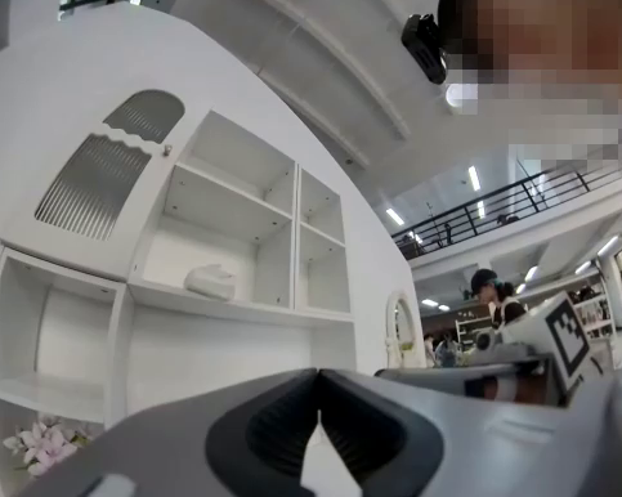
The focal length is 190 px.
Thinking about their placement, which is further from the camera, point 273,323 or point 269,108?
point 269,108

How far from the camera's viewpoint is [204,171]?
0.753 metres

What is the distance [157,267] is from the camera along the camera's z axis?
1.692 ft

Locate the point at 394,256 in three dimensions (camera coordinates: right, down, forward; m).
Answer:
(0.908, 0.079, 2.012)

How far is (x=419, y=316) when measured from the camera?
1957 mm

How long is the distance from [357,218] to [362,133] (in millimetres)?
4434

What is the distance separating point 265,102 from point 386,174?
496.3cm

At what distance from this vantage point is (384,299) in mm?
1482

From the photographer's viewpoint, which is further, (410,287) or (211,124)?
(410,287)

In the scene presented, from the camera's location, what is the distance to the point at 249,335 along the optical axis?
63.3 cm

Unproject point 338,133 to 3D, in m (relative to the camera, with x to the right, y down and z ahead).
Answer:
(0.718, -3.132, 4.919)

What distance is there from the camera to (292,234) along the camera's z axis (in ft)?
2.100

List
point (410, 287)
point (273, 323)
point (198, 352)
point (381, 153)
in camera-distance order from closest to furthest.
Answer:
point (198, 352), point (273, 323), point (410, 287), point (381, 153)

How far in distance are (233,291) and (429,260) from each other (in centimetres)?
414.4

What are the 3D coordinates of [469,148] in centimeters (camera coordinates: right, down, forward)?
(450.0, -300.0, 443.9)

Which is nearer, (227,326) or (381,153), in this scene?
(227,326)

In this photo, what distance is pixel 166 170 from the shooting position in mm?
398

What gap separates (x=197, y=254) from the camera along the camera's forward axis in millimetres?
623

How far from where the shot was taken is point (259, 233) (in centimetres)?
72.9

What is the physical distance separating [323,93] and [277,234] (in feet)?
16.328

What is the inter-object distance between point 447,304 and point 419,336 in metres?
5.248

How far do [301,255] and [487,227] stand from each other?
16.336 ft

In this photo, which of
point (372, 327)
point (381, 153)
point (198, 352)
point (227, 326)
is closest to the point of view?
point (198, 352)
